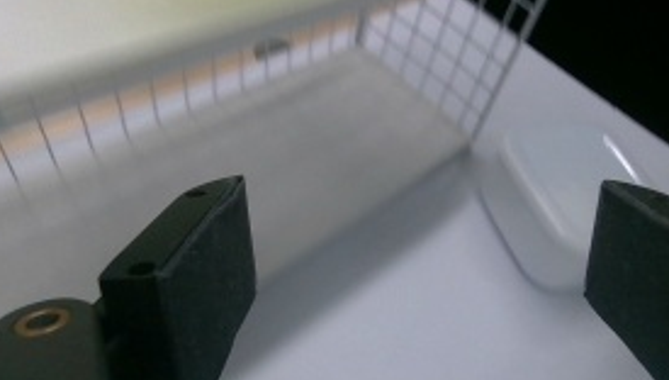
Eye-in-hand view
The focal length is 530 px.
**Is pixel (76, 66) or pixel (436, 337) the nearer one?**
pixel (76, 66)

**Taking 26 centimetres as the threshold, is pixel (225, 76) beyond it from the camera? Reply YES or NO.**
YES

**Can you tell how far pixel (395, 161) is from the camera, in cm? Roughly is fine. Don't use digits.**
forty-three centimetres

**Which is the far one, pixel (485, 28) or pixel (329, 81)?**
pixel (485, 28)

